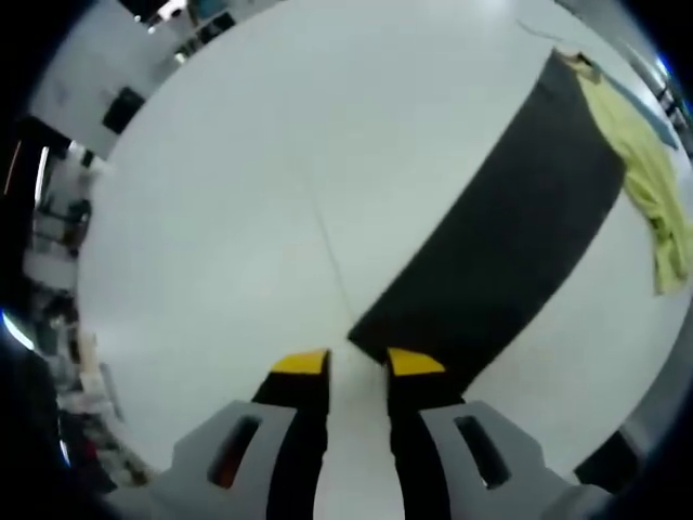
how far apart the white table at (238, 217) and the dark sleeve at (509, 244)
I need it in mm. Format: JSON Answer: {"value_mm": 219}
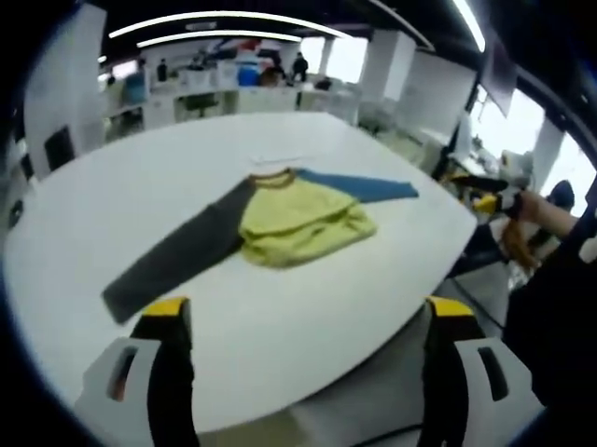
how far apart the dark grey sleeve at (178, 256) and the blue sleeve at (359, 185)
I need it in mm. Format: JSON Answer: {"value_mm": 526}
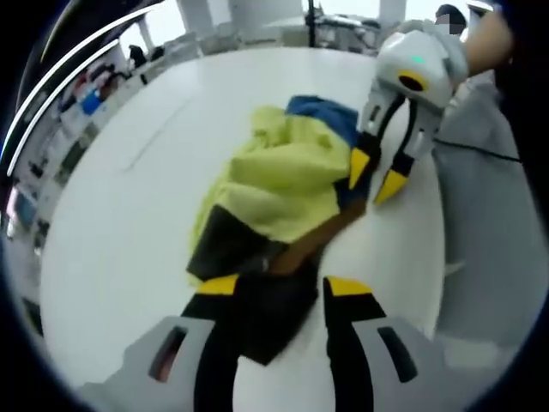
how far apart the surface at (160, 198) and the surface at (385, 202)
I need it in mm. Format: JSON Answer: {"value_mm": 320}
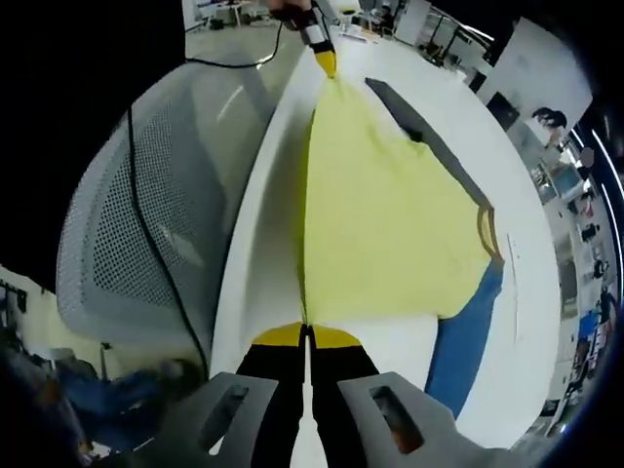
how far apart the surface at (350, 170) and the surface at (387, 214)
I need it in mm. Format: JSON Answer: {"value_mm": 84}
